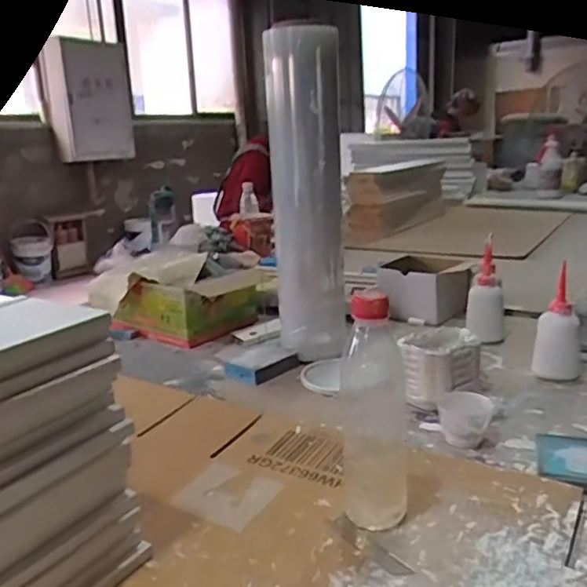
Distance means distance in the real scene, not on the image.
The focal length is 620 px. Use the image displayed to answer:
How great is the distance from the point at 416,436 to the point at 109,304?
2.026ft

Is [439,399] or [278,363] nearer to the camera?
[439,399]

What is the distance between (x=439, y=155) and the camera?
2439 mm

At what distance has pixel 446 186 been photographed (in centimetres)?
248.1

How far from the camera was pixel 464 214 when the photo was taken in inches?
100.62

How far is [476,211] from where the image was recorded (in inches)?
100.59

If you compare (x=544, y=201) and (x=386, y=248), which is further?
(x=544, y=201)

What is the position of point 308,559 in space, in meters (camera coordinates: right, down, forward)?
(0.013, 0.234, 0.542)

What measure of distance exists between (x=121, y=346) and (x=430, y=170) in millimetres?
1477

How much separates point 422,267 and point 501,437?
47.6cm

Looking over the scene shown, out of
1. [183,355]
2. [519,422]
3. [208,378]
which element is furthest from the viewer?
[183,355]

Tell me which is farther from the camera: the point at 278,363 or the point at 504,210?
the point at 504,210

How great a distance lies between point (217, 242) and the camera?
5.681ft

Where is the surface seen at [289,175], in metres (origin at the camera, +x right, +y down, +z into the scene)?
(-0.005, -0.178, 0.927)

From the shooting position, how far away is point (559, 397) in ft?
2.767

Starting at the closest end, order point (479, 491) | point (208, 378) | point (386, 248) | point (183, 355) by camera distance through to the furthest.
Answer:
point (479, 491) < point (208, 378) < point (183, 355) < point (386, 248)

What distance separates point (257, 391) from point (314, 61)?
0.473 meters

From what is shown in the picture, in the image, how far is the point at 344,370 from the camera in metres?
0.955

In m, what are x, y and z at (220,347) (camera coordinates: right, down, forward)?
(-0.127, 0.093, 1.068)

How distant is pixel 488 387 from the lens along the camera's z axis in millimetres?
870

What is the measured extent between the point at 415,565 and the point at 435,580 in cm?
2.4

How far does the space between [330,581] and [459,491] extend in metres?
0.177

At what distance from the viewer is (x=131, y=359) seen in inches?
41.33
